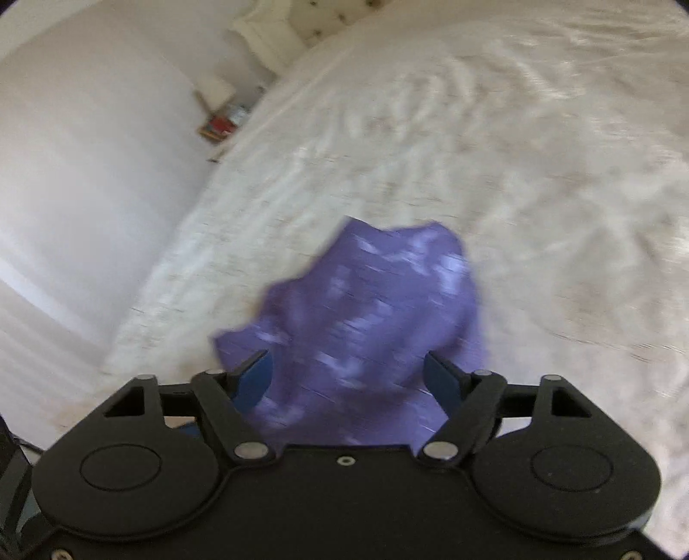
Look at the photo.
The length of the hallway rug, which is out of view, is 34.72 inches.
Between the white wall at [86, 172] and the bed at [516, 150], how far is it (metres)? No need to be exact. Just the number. 1.75
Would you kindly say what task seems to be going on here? Handling or folding a cloth item
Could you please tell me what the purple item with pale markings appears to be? A piece of fabric or clothing
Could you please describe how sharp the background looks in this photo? Soft and blurry
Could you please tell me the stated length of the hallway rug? 34.72 inches
